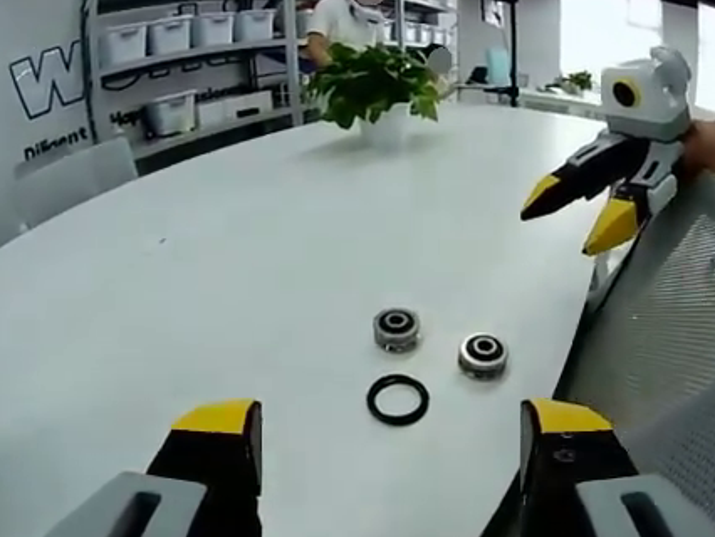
the spot at [259, 15] z-depth - 1960 millimetres
depth reading for the spot at [356, 445] - 233 millimetres
closest to lens, the spot at [380, 150] or the spot at [512, 529] - the spot at [512, 529]
deeper of the spot at [230, 222] and the spot at [526, 232] - the spot at [230, 222]
